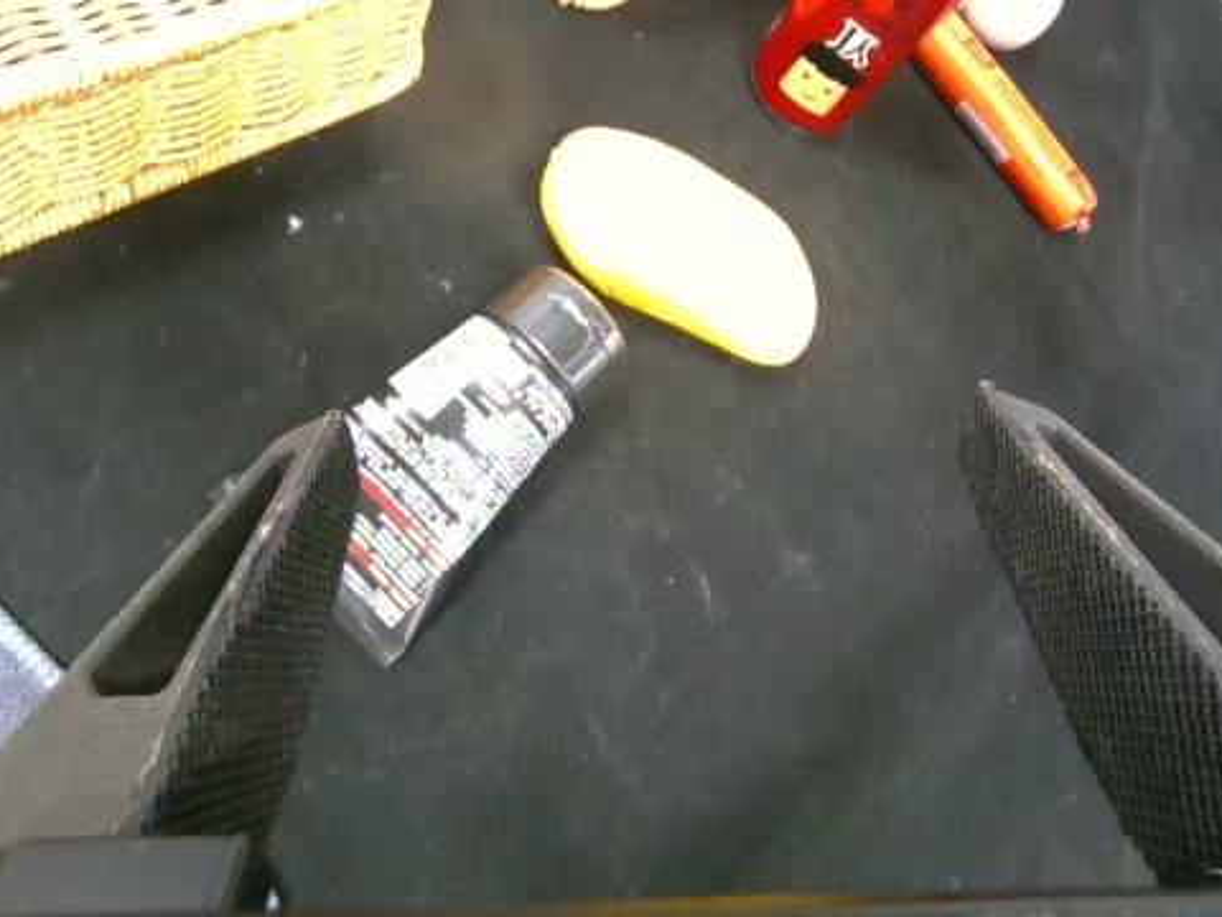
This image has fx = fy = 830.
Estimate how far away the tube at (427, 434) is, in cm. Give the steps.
Physical span ≈ 5.2 cm
Endpoints: (377, 397), (511, 495)
Apparent span = sqrt((511 - 377)^2 + (495 - 397)^2) = 166 px
Depth = focal length * physical span / apparent span = 830 * 5.2 / 166 = 26.0 cm
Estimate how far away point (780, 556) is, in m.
0.321
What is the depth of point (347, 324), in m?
0.286
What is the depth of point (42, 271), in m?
0.256
